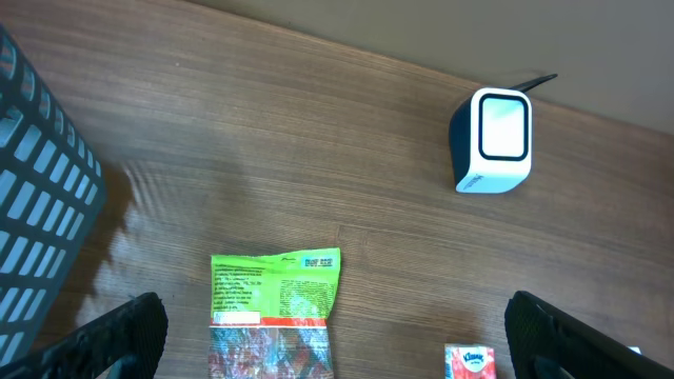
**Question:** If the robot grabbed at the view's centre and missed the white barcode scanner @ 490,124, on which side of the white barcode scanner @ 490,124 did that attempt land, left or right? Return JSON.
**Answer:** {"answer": "left"}

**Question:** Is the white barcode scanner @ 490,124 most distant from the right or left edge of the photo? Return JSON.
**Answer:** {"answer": "left"}

